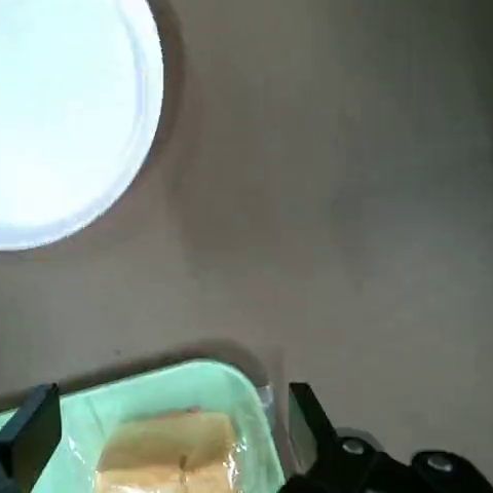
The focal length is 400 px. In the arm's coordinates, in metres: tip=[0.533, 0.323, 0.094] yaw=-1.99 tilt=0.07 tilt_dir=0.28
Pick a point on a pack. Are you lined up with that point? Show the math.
Pack: at (167, 451)
Spot straight below the gripper: (192, 330)
Error right in the image ≈ -0.012 m
Error up in the image ≈ -0.061 m
Image right, in the arm's axes = (cos(yaw), sin(yaw)) = (cos(-1.99), sin(-1.99)) = (-0.407, -0.913)
Image up, in the arm's axes = (-sin(yaw), cos(yaw)) = (0.913, -0.407)
Move = error right * image right + error up * image up = -0.012 * (-0.407, -0.913) + (-0.061) * (0.913, -0.407) = (-0.051, 0.036) m
Target = tip + move = (0.533, 0.323) + (-0.051, 0.036) = (0.482, 0.359) m
Length of the move = sqrt((-0.051)^2 + 0.036^2) = 0.062 m
Lined up (within 0.02 m)? 0.062 >= 0.02, so no
